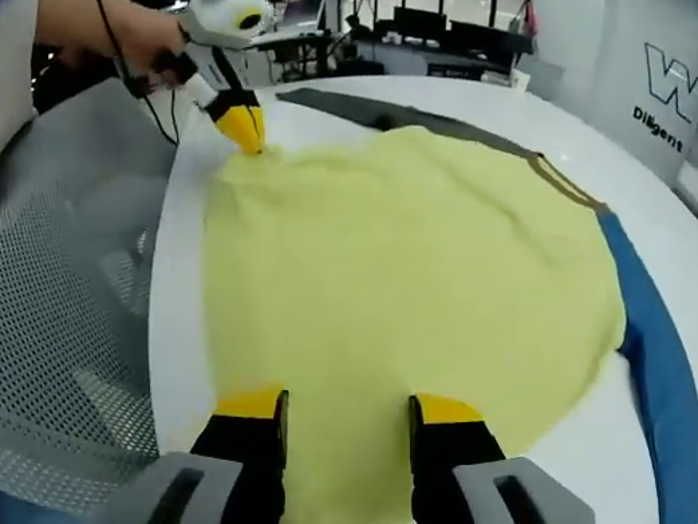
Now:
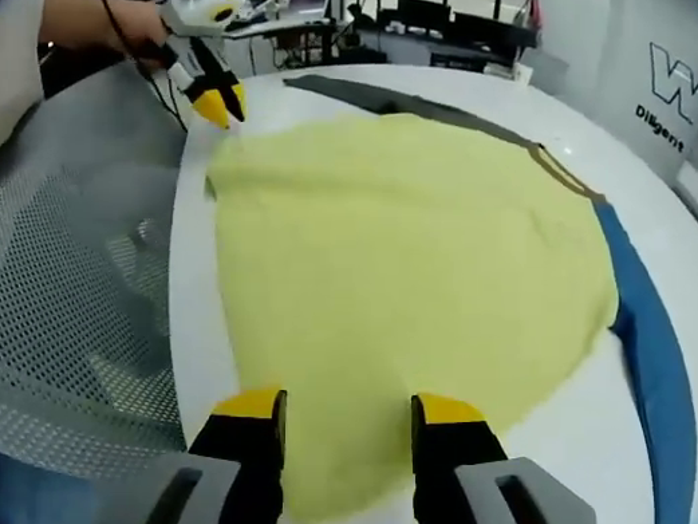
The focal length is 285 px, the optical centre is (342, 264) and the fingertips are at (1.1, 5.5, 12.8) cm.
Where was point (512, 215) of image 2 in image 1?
[514, 227]
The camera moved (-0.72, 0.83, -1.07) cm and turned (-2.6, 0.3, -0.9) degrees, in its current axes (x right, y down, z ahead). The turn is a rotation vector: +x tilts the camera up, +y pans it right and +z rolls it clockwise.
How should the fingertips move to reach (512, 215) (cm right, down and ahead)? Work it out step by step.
In image 1: (514, 227)
Lens distortion: too large to triangulate
Depth by eye: about 21.5 cm
Right of the camera: about 14.9 cm
Down from the camera: about -4.4 cm
From the fingertips = (right, down, depth) - fingertips = (14.9, -4.4, 21.5) - (1.1, 5.5, 12.8) = (13.8, -9.9, 8.7) cm
Would the fingertips close on that exact spot? no
